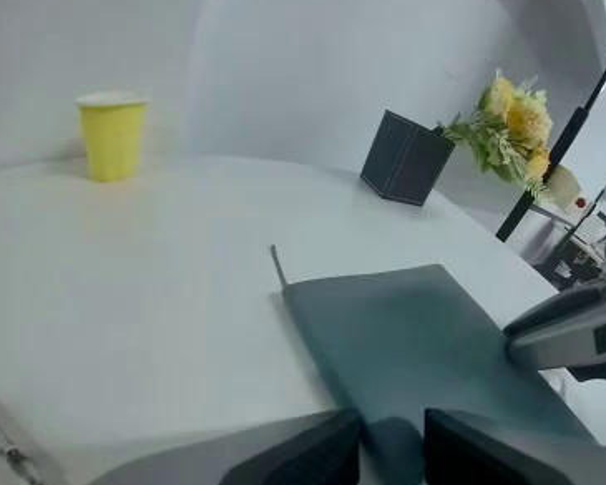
Operator: I want the one farther from the camera, pixel column 307, row 394 or pixel column 518, row 472.
Robot: pixel column 307, row 394
Operator: Looking at this photo, what's the depth of pixel column 279, row 218 (centimeters)? Number only.
Robot: 25.0
Operator: Which is the closer of the two, pixel column 578, row 266 or pixel column 472, row 215?
Robot: pixel column 472, row 215
Operator: What's the camera depth reading for pixel column 331, row 103 (centimeters)? Number only.
Robot: 54.7
Operator: What depth would a depth sensor at the camera report for pixel column 185, row 319 (centimeters)? Number only.
Robot: 13.9
Operator: Can you measure pixel column 331, row 103 to pixel column 518, row 472 (centimeters)? Number only.
Robot: 63.4
